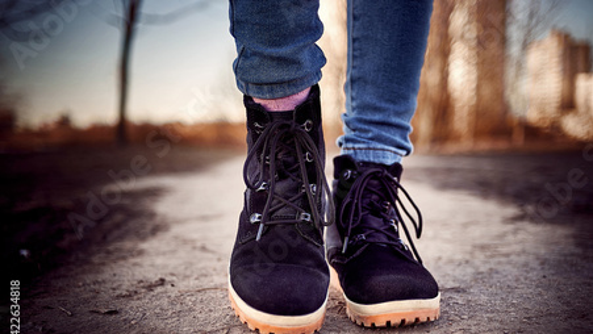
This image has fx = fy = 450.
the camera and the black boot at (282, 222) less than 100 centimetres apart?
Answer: yep
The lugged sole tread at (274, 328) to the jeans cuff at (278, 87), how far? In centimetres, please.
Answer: About 26.1 centimetres apart.
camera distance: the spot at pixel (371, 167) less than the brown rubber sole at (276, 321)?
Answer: nope
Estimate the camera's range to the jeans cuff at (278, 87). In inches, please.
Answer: The camera is 19.9 inches from the jeans cuff at (278, 87).
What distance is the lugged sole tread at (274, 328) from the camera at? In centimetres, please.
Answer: The lugged sole tread at (274, 328) sits about 45.9 centimetres away.
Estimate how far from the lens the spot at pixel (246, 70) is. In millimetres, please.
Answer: Its depth is about 495 millimetres.
